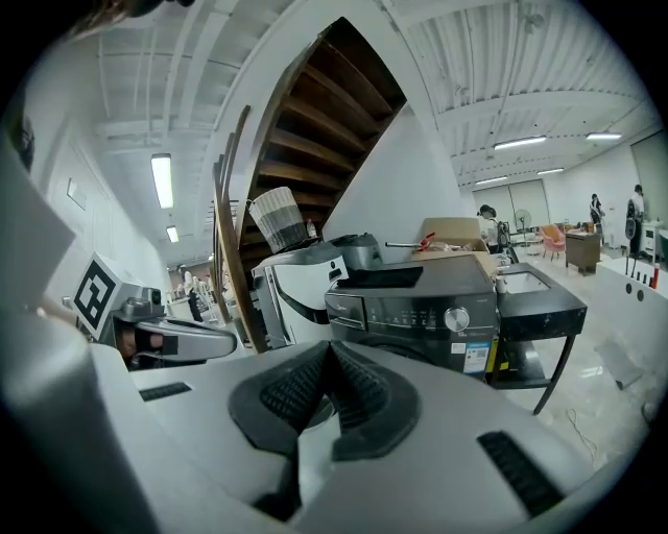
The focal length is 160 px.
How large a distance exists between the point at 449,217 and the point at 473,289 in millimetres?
1488

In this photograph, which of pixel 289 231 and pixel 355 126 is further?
pixel 355 126

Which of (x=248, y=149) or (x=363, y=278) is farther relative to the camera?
(x=248, y=149)

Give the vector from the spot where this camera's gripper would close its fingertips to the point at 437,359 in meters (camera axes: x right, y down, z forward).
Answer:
(0.323, 0.240, 0.286)

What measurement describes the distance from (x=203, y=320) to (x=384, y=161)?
17.018 feet

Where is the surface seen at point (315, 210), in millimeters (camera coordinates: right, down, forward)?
(-278, -774, 2169)

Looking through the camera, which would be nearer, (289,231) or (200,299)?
(289,231)

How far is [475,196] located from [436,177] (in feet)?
16.886

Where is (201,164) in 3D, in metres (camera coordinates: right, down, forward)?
(-1.740, -1.311, 1.484)

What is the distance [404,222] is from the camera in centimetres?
173.4

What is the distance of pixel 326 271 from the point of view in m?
1.023

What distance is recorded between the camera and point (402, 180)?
5.325ft

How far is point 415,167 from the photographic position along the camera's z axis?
4.958 ft

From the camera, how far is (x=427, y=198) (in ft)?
5.094

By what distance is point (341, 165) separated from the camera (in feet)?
5.396

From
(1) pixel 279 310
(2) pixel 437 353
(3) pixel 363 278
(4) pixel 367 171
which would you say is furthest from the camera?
(4) pixel 367 171

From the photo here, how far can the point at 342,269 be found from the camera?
1.191 m

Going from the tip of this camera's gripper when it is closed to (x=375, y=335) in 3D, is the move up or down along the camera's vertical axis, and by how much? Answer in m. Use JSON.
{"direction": "down", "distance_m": 0.200}

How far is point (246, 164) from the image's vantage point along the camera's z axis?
120.0 centimetres

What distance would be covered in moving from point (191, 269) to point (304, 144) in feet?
21.128

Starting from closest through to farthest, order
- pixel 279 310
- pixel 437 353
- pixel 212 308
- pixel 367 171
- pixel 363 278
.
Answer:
pixel 437 353, pixel 363 278, pixel 279 310, pixel 367 171, pixel 212 308

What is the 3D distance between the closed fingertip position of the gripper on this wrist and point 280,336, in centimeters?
121.3

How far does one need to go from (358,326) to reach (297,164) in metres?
1.587

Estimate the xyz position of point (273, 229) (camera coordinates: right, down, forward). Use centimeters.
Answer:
(-45.0, -25.4, 110.4)

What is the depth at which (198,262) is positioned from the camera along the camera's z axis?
496.2 centimetres

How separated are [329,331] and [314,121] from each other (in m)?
1.643

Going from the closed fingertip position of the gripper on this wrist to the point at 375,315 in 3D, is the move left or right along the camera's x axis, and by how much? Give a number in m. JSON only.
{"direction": "right", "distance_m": 0.142}
